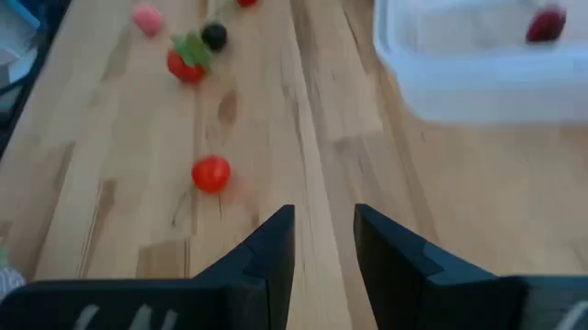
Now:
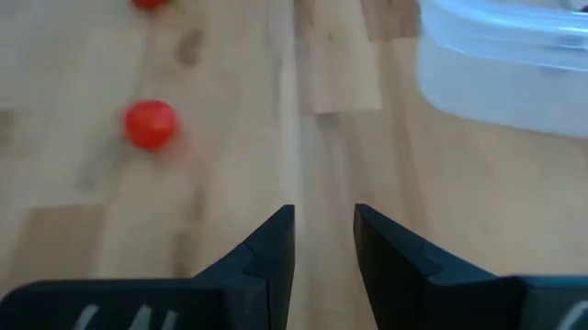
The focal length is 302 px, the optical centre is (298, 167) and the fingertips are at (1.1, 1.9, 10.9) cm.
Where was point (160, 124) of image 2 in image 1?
[218, 173]
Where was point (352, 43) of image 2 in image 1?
[352, 79]
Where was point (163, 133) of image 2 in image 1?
[222, 179]
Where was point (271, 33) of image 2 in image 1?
[287, 83]
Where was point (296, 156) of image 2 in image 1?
[320, 179]
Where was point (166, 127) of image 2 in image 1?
[223, 174]
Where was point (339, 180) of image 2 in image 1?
[356, 193]
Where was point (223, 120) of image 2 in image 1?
[262, 161]
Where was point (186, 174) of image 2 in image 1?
[241, 208]
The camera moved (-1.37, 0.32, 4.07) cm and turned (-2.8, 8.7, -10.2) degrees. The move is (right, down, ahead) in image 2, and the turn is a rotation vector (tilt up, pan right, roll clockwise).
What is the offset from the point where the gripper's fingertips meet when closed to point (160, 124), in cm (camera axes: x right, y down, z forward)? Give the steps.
Match in image 1: (218, 173)
Lens distortion: small
Without the rotation = (218, 173) rotated by (2.8, -8.7, 10.2) degrees = (168, 139)
Disparity in y = 139 - 124 = 15 px
Pixels from centre = 139 - 167 = -28 px
Depth = (focal length * move down - pixels from centre * move ahead) / disparity = (302 * 0.32 - (-28) * 4.07) / 15 = (96.64 - (-113.96)) / 15 = 210.6 / 15 = 14.0 cm
Right of the camera = (x - centre x) * depth / focal length = (160 - 298) * 14.0 / 302 = -6.4 cm
Down from the camera = (y - centre y) * depth / focal length = (124 - 167) * 14.0 / 302 = -2.0 cm
From the fingertips = (right, down, depth) - fingertips = (-6.4, -2.0, 14.0) - (1.1, 1.9, 10.9) = (-7.5, -3.9, 3.1) cm
Would closing now pinch that exact spot? no
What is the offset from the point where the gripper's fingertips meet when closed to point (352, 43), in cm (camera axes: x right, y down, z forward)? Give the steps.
Match in image 1: (352, 79)
Lens distortion: small
Without the rotation = (352, 79) rotated by (2.8, -8.7, 10.2) degrees = (322, 72)
Disparity in x = 322 - 352 = -30 px
Pixels from centre = 322 - 298 = 24 px
Depth = (focal length * move right - pixels from centre * move ahead) / disparity = (302 * (-1.37) - 24 * 4.07) / (-30) = (-413.74 - 97.68) / (-30) = -511.42 / (-30) = 17.0 cm
Right of the camera = (x - centre x) * depth / focal length = (352 - 298) * 17.0 / 302 = 3.0 cm
Down from the camera = (y - centre y) * depth / focal length = (43 - 167) * 17.0 / 302 = -7.0 cm
From the fingertips = (right, down, depth) - fingertips = (3.0, -7.0, 17.0) - (1.1, 1.9, 10.9) = (1.9, -8.9, 6.1) cm
Would closing now pinch that exact spot? no
